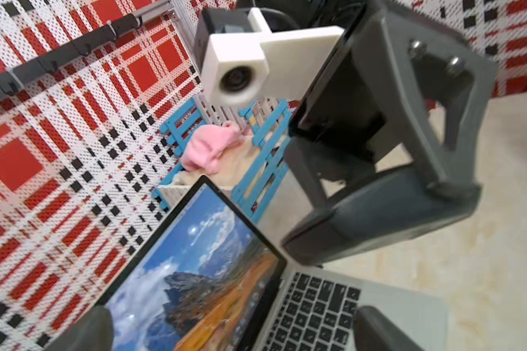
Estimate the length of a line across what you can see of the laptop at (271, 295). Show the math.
True span ≈ 38.7 cm
Opposite edges: (103, 295), (425, 295)
Span in pixels = 425 - 103 = 322 px
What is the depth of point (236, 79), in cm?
15.2
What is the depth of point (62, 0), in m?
0.56
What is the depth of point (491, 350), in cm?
27.3
